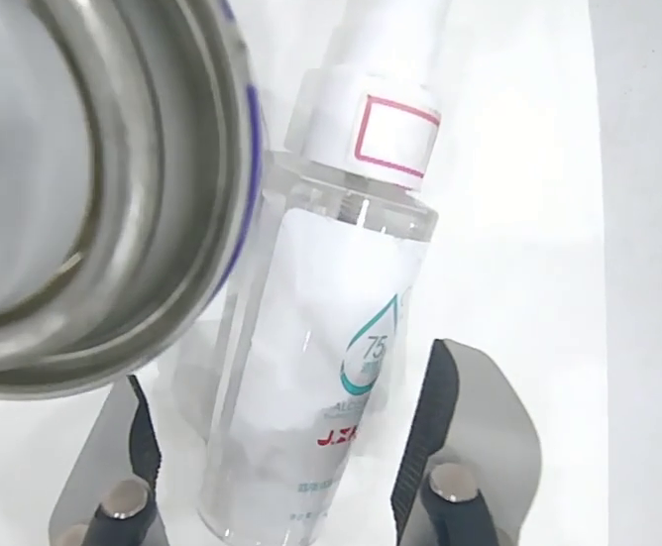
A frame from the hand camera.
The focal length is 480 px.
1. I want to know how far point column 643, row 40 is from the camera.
710 mm
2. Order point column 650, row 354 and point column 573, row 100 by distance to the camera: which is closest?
point column 573, row 100
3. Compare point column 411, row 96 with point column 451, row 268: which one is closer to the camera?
point column 411, row 96
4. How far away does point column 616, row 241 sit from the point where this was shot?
764 mm
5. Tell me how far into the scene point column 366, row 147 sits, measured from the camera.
100 mm
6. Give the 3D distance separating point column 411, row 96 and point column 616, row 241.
783 mm
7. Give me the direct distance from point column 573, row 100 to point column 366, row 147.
67 mm
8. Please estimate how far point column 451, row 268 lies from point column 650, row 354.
841 mm
